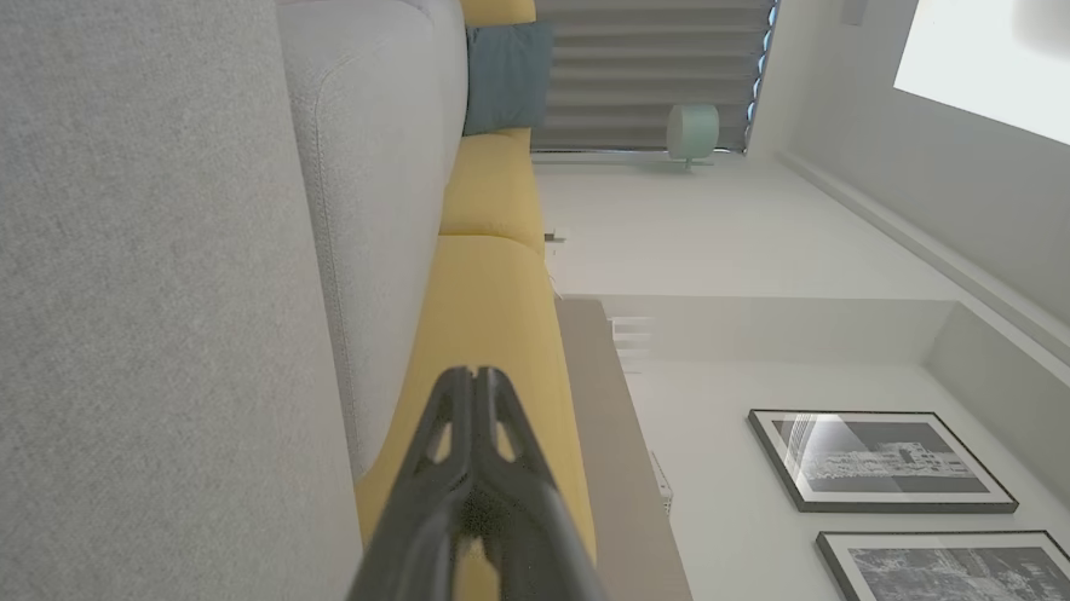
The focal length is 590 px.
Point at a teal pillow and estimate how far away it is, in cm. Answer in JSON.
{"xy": [510, 46], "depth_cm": 261.3}
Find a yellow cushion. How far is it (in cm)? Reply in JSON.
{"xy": [488, 312], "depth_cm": 135.8}
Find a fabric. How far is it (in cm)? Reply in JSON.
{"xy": [26, 509], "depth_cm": 16.1}
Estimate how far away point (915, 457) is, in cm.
182.1
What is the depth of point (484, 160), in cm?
243.8
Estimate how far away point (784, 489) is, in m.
1.742
